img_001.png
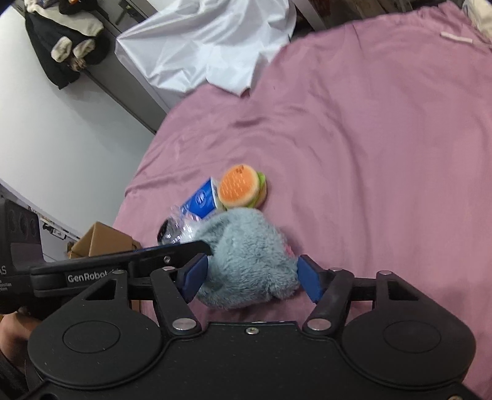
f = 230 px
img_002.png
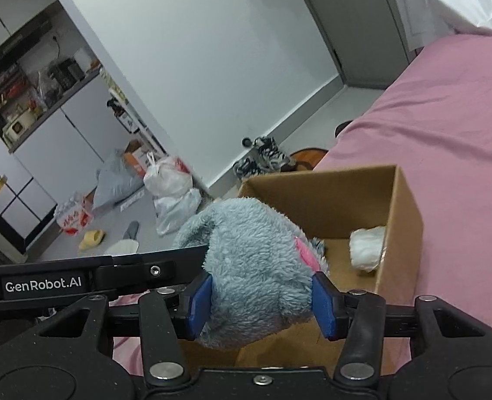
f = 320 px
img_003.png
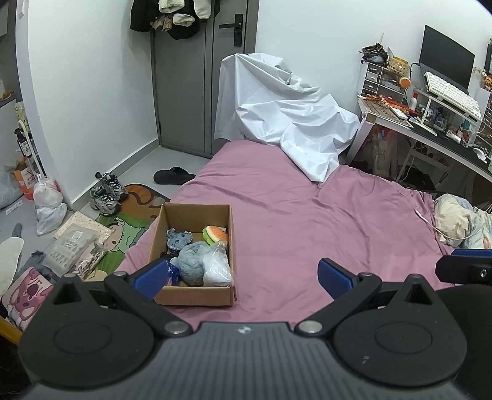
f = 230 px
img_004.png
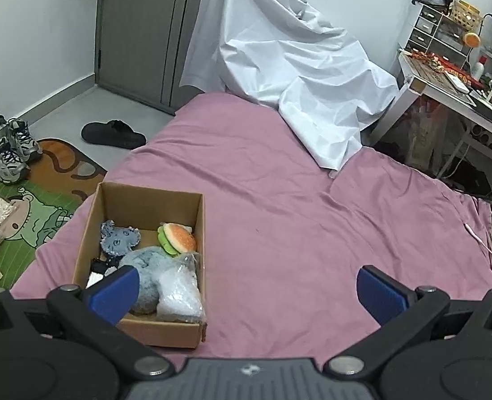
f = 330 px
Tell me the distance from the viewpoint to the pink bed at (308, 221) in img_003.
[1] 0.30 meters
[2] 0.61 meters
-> 2
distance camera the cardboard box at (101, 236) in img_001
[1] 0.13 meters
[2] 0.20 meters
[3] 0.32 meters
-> 3
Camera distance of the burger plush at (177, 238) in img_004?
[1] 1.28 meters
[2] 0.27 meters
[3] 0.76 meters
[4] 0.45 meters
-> 4
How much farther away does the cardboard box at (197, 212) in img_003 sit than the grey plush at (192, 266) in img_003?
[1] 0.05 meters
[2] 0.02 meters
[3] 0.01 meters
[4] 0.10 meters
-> 4
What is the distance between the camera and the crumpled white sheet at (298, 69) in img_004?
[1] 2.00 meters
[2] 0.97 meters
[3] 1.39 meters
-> 2
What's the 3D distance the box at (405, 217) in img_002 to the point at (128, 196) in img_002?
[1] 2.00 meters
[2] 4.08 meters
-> 1
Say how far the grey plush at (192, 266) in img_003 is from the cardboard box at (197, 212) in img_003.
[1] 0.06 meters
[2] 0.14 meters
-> 2
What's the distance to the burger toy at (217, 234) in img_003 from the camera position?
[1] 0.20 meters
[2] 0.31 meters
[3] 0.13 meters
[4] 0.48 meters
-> 4
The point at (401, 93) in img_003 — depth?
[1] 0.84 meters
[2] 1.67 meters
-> 1
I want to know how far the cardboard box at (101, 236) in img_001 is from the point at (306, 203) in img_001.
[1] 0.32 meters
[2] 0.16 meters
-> 1
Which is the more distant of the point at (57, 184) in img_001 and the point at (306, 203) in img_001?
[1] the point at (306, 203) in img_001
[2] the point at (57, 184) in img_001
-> 2
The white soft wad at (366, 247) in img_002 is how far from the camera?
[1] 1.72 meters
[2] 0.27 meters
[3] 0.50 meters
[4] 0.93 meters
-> 2
